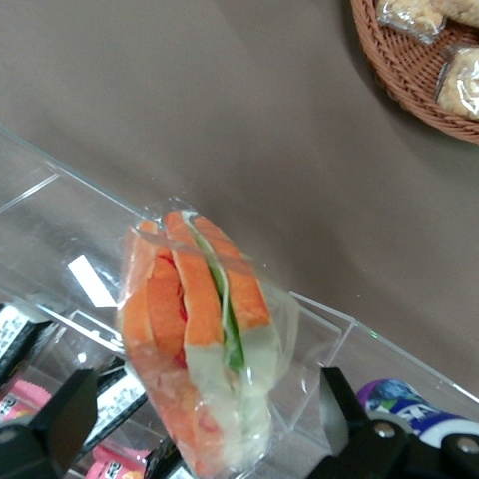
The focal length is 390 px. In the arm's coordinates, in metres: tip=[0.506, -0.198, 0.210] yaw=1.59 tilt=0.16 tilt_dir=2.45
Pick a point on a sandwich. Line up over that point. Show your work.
Sandwich: pixel (202, 338)
Spot straight below the gripper: (211, 372)
Gap right in the image ≈ -0.004 m
Gap up in the image ≈ 0.022 m
Image right, in the arm's axes = (cos(yaw), sin(yaw)) = (cos(1.59), sin(1.59)) = (-0.019, 1.000)
Image up, in the arm's axes = (-sin(yaw), cos(yaw)) = (-1.000, -0.019)
Move = gap right · image right + gap up · image up = -0.004 · (-0.019, 1.000) + 0.022 · (-1.000, -0.019) = (-0.022, -0.004) m
New position = tip + move = (0.506, -0.198) + (-0.022, -0.004) = (0.484, -0.202) m
Distance to move = √((-0.022)² + (-0.004)²) = 0.022 m
Lined up already (within 0.02 m)? 0.022 ≥ 0.02, so no
